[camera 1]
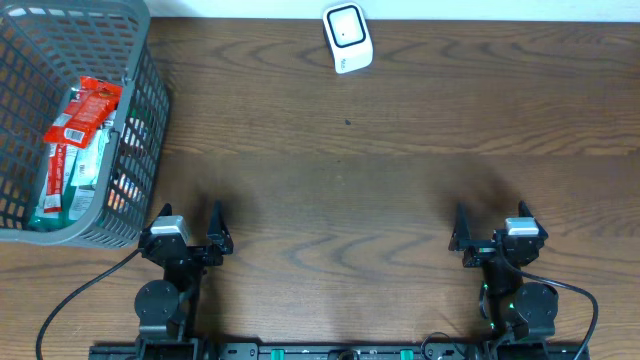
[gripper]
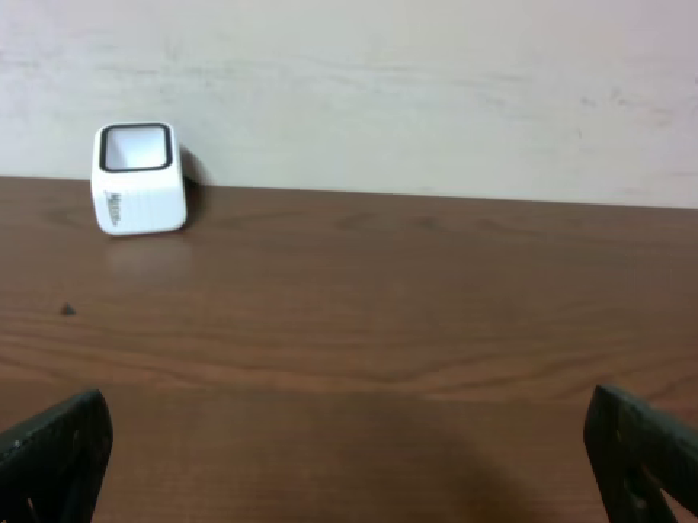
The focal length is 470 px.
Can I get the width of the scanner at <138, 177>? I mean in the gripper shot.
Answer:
~8.7 cm
